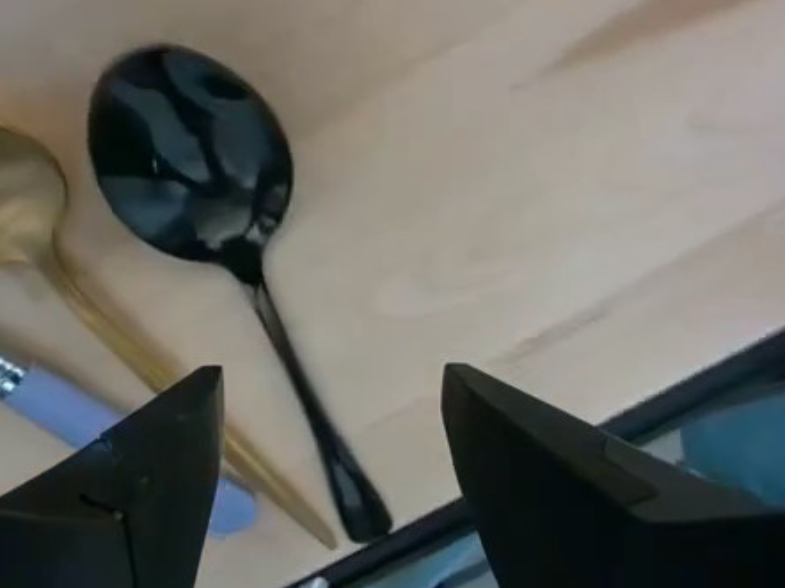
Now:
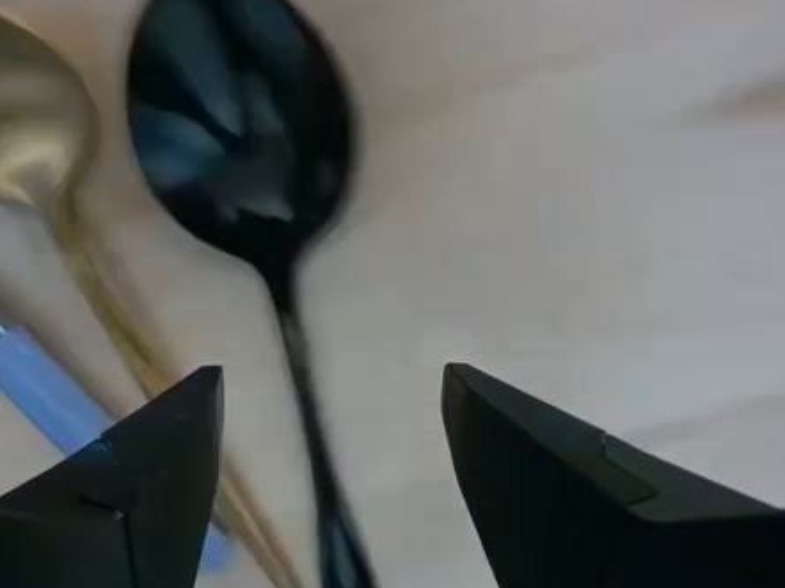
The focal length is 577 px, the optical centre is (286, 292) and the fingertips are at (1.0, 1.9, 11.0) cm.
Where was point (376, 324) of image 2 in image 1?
[339, 294]
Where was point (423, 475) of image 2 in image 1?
[410, 400]
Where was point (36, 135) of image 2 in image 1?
[25, 208]
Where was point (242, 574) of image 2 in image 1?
[270, 523]
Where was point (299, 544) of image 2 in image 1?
[313, 489]
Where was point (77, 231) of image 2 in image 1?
[68, 274]
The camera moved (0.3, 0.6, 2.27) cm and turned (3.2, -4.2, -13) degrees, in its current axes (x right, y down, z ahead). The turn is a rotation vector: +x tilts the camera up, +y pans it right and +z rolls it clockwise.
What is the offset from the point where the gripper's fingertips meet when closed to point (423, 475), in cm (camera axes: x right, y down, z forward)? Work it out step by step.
Same point in image 1: (410, 400)
Lens distortion: small
With the camera's turn undone = (410, 400) rotated by (-3.2, 4.2, 13) degrees = (424, 467)
Parallax in y = 467 - 475 = -8 px, too small to triangulate
Depth by eye ≈ 15.4 cm
Right of the camera = (x - centre x) · depth / focal length = (423 - 286) · 15.4 / 577 = 3.7 cm
Down from the camera = (y - centre y) · depth / focal length = (475 - 292) · 15.4 / 577 = 4.9 cm
From the fingertips = (right, down, depth) - fingertips = (3.7, 4.9, 15.4) - (1.0, 1.9, 11.0) = (2.7, 3.0, 4.4) cm
Would the fingertips close on that exact spot? no
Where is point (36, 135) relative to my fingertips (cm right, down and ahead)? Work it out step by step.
Same point in image 1: (25, 208)
Lens distortion: small
With the camera's turn undone = (25, 208) rotated by (-3.2, 4.2, 13) degrees = (97, 193)
Parallax in x = 97 - 36 = 61 px
Pixels from centre = 97 - 286 = -189 px
Depth = (focal length · move right - pixels from centre · move ahead) / parallax = (577 · 0.3 - (-189) · 2.27) / 61 = (173.1 - (-429.03)) / 61 = 602.13 / 61 = 9.9 cm
Right of the camera = (x - centre x) · depth / focal length = (36 - 286) · 9.9 / 577 = -4.3 cm
Down from the camera = (y - centre y) · depth / focal length = (135 - 292) · 9.9 / 577 = -2.7 cm
From the fingertips = (right, down, depth) - fingertips = (-4.3, -2.7, 9.9) - (1.0, 1.9, 11.0) = (-5.3, -4.6, -1.1) cm
Would the fingertips close on that exact spot? no
